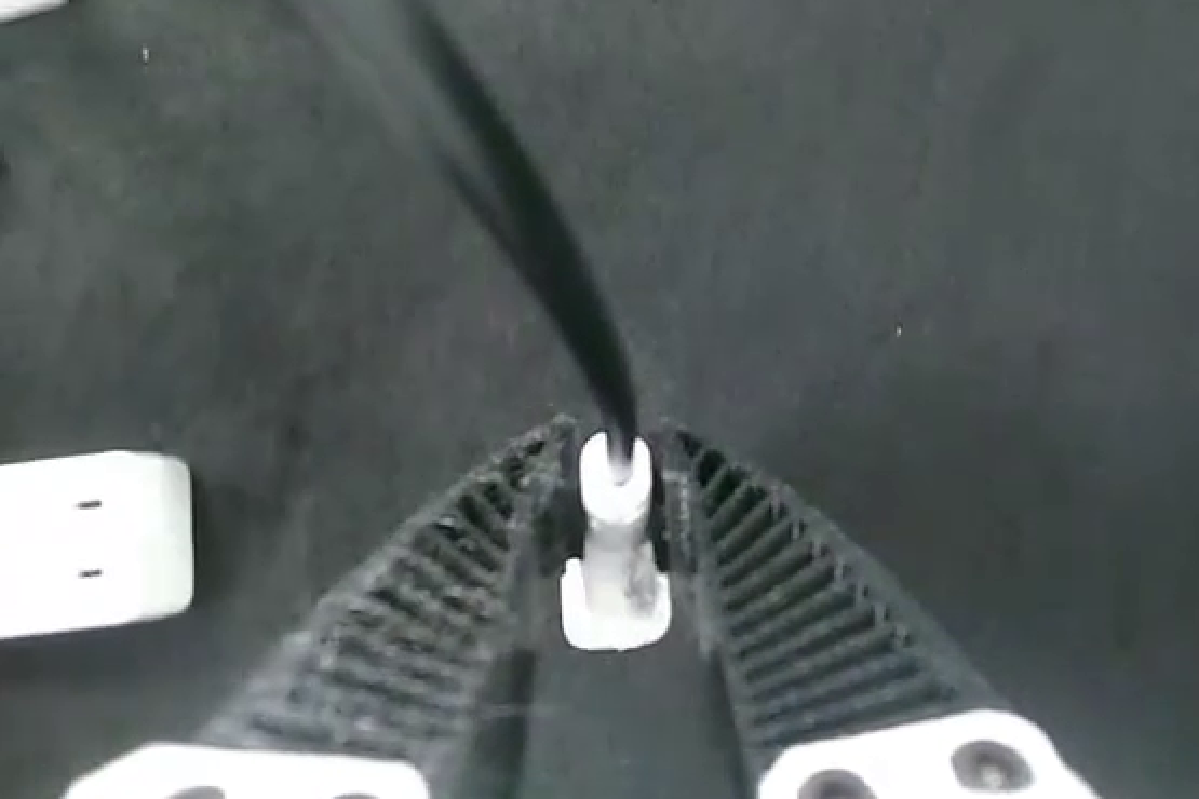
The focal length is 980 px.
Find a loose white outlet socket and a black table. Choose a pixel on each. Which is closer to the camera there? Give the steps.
Loose white outlet socket: at (87, 545), depth ≈ 17.0 cm
Black table: at (1038, 141), depth ≈ 20.7 cm
Compare the depths: 17.0 < 20.7
Answer: loose white outlet socket
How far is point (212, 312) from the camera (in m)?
0.20
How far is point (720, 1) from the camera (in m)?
0.21
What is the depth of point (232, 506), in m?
0.19
